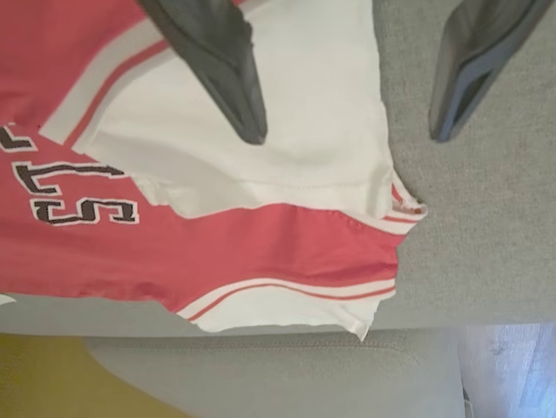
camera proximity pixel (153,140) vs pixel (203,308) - pixel (153,140)
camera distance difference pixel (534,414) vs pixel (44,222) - 171 cm
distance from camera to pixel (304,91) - 15 cm
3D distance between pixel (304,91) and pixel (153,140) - 8 cm
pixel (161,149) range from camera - 20 cm
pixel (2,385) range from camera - 71 cm
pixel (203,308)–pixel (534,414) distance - 234 cm
